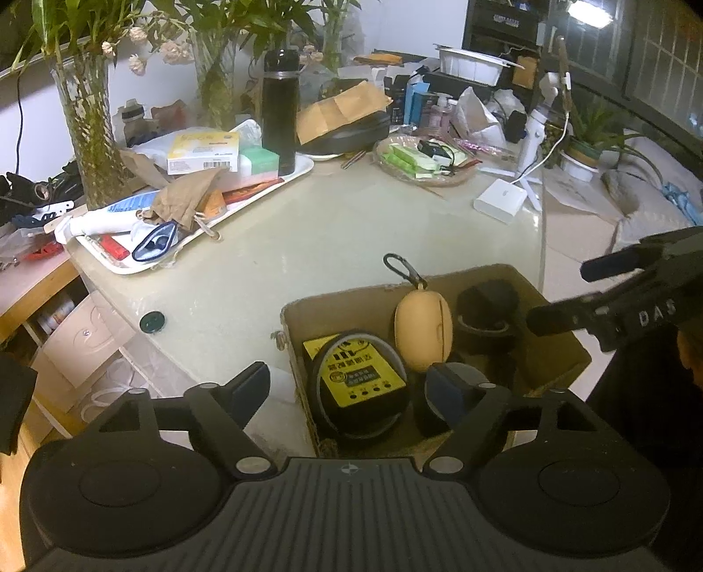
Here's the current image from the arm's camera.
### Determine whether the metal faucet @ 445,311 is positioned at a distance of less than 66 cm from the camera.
Not in this picture

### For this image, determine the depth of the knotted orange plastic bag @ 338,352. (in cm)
No knotted orange plastic bag visible

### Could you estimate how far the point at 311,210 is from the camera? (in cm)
49.3 cm

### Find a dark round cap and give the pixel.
152,320

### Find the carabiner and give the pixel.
417,279

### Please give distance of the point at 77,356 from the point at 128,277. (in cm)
45.2 cm

